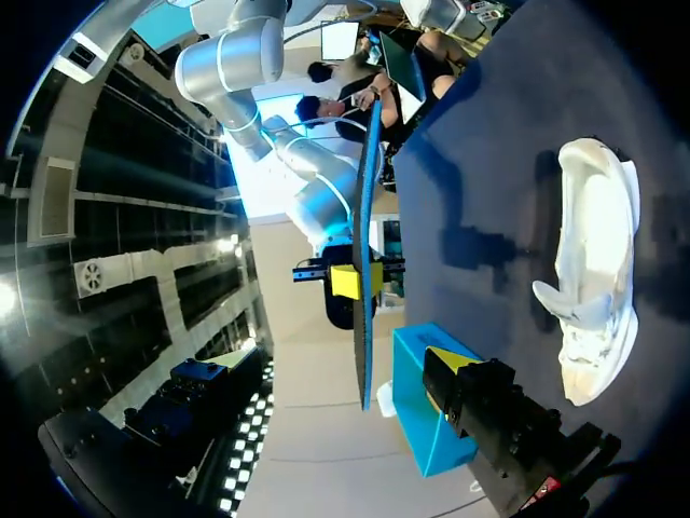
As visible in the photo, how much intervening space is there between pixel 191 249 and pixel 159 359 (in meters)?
2.646

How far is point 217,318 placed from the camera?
5241 mm

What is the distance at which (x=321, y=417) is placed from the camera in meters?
1.968

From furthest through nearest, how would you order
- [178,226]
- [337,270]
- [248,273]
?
[248,273]
[178,226]
[337,270]

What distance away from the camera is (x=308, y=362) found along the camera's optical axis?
2.492m

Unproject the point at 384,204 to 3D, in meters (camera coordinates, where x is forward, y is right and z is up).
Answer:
(2.218, 0.415, 0.600)

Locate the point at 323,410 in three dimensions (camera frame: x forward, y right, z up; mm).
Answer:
(2072, -203, -1561)

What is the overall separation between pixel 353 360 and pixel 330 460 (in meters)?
1.241

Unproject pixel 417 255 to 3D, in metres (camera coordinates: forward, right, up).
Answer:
(0.800, 0.272, 0.033)

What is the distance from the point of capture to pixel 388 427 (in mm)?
1781

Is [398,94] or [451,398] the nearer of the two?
[451,398]

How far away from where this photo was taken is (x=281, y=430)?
1.748 m

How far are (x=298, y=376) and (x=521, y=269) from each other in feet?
8.435

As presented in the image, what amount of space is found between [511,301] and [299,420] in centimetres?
232.6

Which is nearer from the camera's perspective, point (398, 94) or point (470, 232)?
point (470, 232)

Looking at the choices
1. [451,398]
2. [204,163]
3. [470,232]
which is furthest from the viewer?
[204,163]

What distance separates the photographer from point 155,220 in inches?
134.68

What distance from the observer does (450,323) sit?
1.882 feet

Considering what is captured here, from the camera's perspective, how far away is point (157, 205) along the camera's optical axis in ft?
11.297

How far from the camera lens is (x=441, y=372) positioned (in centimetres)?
8.4

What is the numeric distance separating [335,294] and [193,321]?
5.553 meters

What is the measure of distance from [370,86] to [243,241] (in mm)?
6558

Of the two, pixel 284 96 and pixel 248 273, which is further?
pixel 248 273
